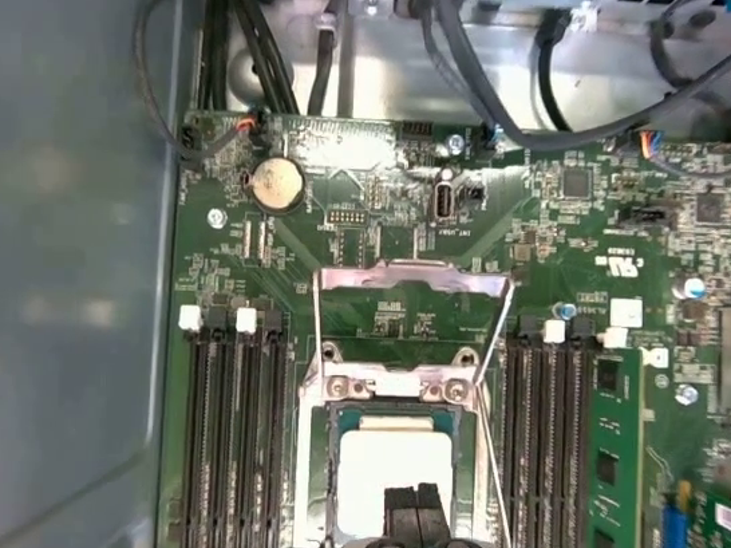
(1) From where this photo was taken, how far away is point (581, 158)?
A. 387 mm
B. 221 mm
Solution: B. 221 mm
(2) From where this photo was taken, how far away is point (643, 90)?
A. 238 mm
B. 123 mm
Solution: A. 238 mm
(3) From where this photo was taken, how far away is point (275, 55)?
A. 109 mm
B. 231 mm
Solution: B. 231 mm
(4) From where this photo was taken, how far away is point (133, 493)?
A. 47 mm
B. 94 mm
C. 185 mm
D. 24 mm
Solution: C. 185 mm
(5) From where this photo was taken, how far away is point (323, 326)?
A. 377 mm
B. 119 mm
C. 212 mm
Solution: C. 212 mm
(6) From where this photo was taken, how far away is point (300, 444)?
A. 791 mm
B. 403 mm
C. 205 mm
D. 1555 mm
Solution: C. 205 mm
